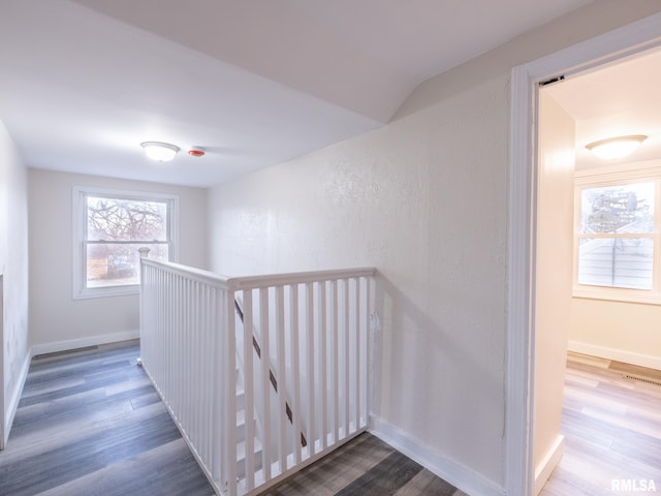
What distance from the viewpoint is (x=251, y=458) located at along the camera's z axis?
4.74ft

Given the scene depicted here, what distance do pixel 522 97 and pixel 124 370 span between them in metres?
3.79

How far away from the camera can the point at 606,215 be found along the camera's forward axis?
349cm

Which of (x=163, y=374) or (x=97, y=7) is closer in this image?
(x=97, y=7)

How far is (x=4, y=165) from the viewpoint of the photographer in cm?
205

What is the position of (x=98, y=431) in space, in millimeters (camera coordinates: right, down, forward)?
(-1535, 1214, 2004)

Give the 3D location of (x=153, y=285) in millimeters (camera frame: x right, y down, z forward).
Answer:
(-1455, 310, 2486)

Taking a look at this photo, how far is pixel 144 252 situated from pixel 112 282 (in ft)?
5.20

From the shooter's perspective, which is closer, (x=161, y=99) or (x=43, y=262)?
(x=161, y=99)

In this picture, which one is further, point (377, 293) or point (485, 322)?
point (377, 293)

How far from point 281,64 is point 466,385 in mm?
1813

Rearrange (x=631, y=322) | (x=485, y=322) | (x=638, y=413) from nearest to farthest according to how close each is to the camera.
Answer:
(x=485, y=322), (x=638, y=413), (x=631, y=322)

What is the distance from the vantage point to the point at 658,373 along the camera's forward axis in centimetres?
299

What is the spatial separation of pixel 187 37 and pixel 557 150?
180 centimetres

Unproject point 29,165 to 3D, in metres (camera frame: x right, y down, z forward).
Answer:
(-3.14, -0.86, 3.15)

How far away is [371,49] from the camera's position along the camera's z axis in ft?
4.89

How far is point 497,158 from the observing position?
143 cm

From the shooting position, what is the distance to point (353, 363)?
201 centimetres

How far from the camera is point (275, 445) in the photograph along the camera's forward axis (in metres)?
2.51

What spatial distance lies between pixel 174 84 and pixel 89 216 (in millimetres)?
3126

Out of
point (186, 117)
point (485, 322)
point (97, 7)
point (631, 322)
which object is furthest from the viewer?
point (631, 322)

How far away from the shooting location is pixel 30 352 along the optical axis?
3199 millimetres

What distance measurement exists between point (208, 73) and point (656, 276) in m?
4.47
